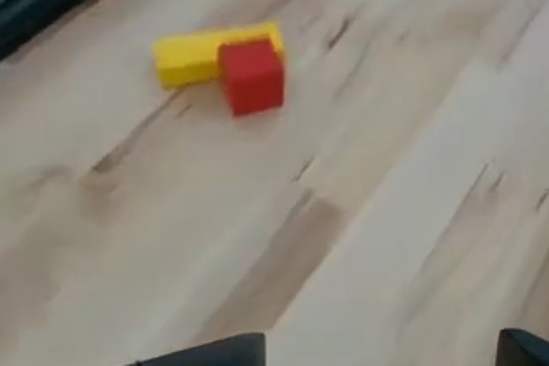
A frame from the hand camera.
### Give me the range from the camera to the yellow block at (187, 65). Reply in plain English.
Somewhere near 0.320 meters.

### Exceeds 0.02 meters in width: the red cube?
Yes

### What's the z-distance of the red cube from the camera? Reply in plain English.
That's 0.305 meters.

